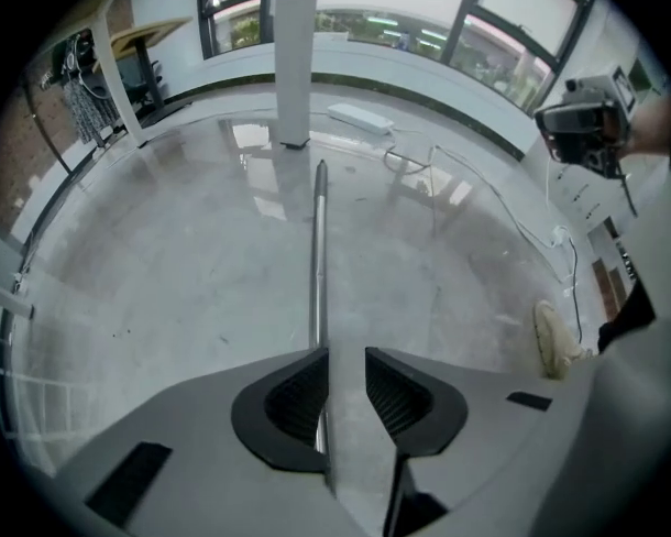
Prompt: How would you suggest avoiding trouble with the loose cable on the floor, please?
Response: Steer around it without snagging it.

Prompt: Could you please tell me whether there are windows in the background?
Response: Yes, there are windows along the far wall.

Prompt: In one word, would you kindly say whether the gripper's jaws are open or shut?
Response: Open

Prompt: Is it the handle at x=315, y=265 or the spot at x=307, y=139 that's closer to the camera?
Response: the handle at x=315, y=265

